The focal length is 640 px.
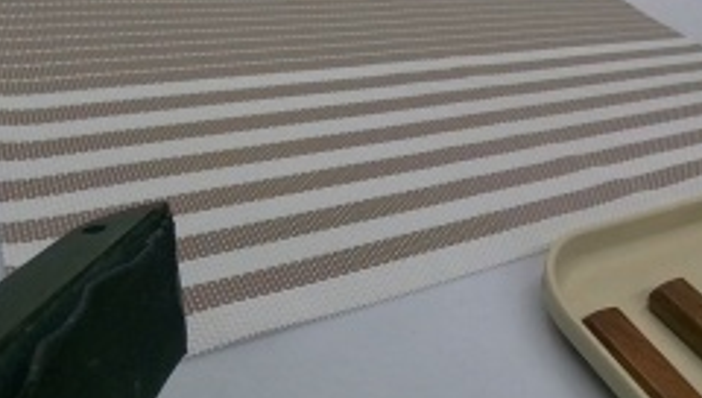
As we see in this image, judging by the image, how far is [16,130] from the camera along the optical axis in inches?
10.04

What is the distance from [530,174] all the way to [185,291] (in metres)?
0.155

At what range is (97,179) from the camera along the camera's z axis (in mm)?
238

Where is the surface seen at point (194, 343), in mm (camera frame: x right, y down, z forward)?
(-44, 41, 186)

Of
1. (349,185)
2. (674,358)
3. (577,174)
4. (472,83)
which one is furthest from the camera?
(472,83)

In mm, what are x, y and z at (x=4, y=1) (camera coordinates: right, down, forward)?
(-173, -100, 345)

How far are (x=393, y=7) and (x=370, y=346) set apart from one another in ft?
0.909

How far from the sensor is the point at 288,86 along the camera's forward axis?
0.311m

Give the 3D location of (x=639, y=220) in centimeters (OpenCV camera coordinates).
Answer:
(11.3, 0.9, 23.8)

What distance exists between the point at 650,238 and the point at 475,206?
7.2 cm

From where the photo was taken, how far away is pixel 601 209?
0.263 m

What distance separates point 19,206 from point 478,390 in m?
0.160

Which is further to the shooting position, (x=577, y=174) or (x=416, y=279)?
(x=577, y=174)

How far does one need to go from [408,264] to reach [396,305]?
20 millimetres

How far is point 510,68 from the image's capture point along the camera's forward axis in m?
0.362

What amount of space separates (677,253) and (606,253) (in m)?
0.034

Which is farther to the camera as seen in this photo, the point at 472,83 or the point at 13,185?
the point at 472,83

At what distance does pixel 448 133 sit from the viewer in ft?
0.970

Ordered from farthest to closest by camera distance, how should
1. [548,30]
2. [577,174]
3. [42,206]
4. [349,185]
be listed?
[548,30] > [577,174] > [349,185] > [42,206]

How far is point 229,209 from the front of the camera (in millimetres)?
234

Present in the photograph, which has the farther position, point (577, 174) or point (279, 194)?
point (577, 174)

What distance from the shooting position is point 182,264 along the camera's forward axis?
8.26 inches

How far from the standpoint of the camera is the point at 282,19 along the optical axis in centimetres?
37.3
